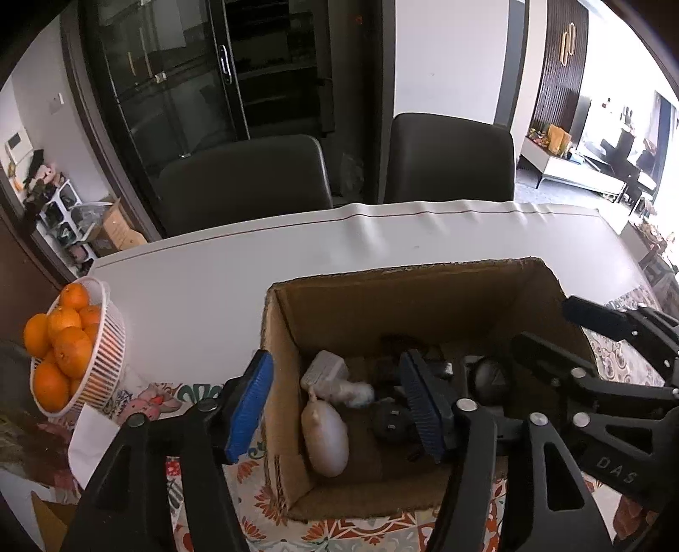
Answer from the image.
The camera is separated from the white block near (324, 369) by 235 millimeters.
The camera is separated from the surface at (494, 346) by 270 millimeters.
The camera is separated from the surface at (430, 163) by 581 millimeters.
